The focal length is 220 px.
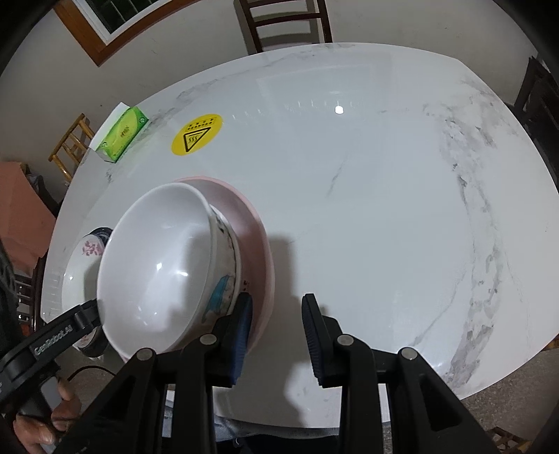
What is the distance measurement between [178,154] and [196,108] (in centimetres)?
12.9

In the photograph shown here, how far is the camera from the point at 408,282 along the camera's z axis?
0.16m

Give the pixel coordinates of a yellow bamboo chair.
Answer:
[71, 147]

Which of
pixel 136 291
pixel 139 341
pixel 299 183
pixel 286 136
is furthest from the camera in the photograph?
pixel 286 136

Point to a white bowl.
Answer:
[164,265]

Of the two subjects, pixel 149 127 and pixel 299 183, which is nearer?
pixel 299 183

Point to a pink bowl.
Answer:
[256, 244]

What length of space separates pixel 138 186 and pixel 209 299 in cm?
30.5

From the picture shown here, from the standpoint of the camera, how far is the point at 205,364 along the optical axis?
0.211 feet

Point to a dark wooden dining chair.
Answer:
(285,19)

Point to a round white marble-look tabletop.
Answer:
(367, 195)

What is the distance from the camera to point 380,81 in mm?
257

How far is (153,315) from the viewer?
5.73 inches

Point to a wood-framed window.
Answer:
[104, 24]

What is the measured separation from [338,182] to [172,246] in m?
0.17

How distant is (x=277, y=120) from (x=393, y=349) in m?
0.30

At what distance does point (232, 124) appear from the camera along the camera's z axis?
0.940ft

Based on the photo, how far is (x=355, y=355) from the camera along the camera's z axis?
0.07m

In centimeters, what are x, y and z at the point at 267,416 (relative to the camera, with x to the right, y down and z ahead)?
(-0.7, 15.9, 14.7)

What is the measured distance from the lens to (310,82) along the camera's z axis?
0.29 m

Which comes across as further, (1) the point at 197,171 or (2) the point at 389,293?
(1) the point at 197,171

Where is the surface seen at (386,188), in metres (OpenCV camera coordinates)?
(0.113, -0.054, 0.194)

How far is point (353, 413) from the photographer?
4.2cm
